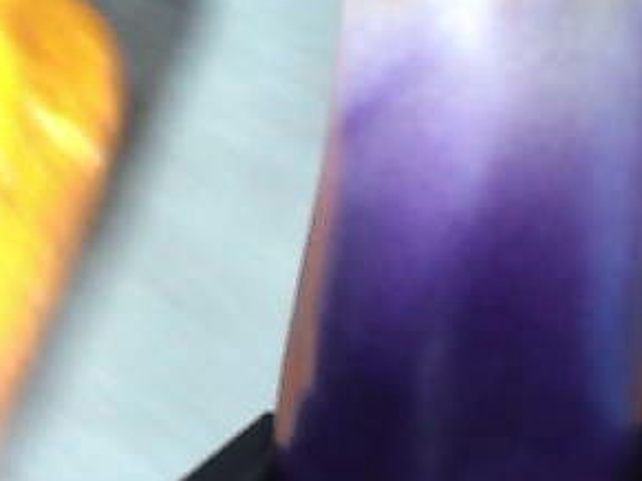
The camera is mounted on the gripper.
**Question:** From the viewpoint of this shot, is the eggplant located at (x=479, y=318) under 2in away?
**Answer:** Nope.

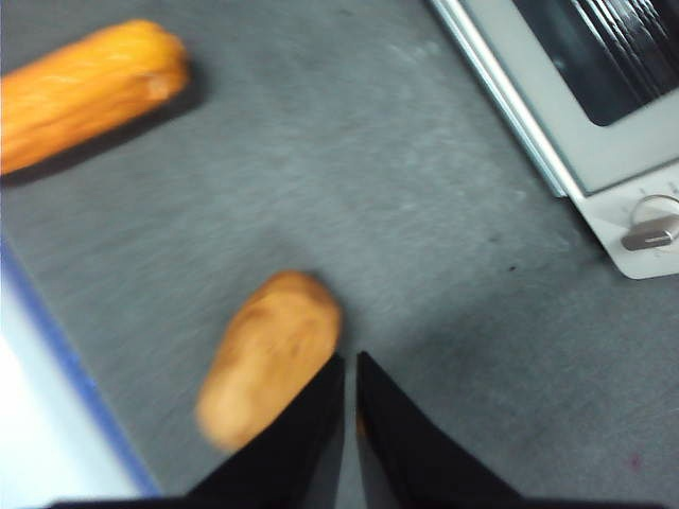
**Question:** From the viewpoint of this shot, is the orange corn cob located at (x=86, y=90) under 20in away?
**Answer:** Yep.

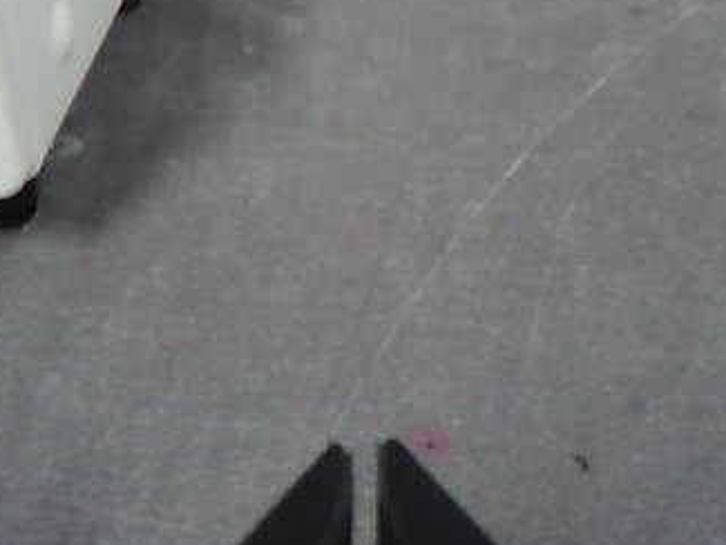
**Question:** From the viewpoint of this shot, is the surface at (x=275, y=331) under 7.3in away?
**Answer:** Nope.

